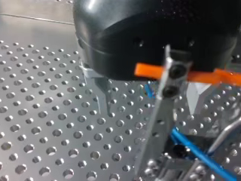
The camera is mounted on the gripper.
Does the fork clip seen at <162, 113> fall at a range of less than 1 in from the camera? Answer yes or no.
no

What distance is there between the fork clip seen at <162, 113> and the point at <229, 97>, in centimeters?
25.5 cm

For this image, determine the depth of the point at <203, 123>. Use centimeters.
25.3 cm

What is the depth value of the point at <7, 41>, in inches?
12.6 in

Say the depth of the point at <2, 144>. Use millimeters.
215 mm

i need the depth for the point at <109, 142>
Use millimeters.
225 mm

